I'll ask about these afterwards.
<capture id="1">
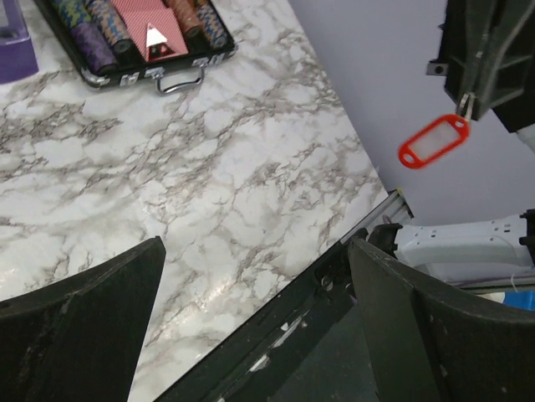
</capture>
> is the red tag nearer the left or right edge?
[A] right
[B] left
A
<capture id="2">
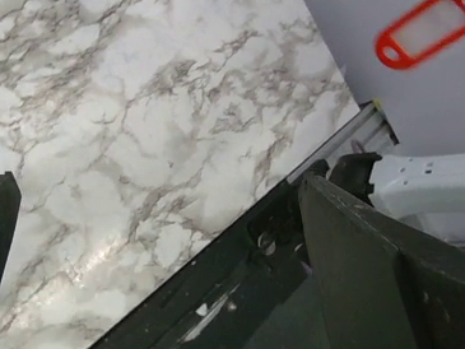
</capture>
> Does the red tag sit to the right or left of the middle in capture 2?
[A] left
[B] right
B
